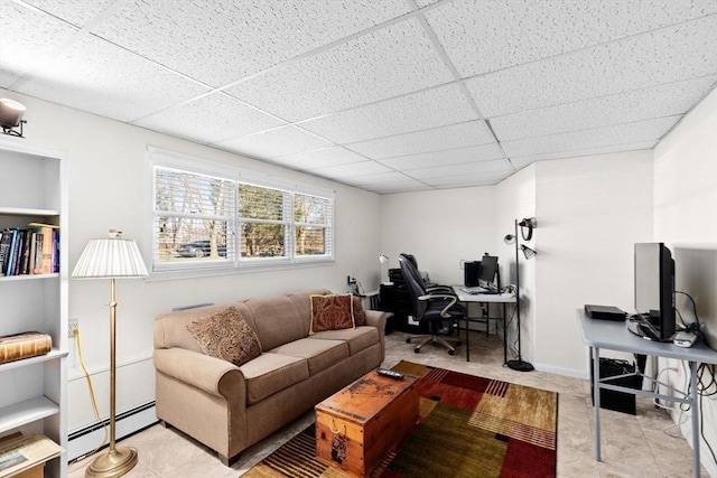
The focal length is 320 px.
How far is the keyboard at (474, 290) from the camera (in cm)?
447.3
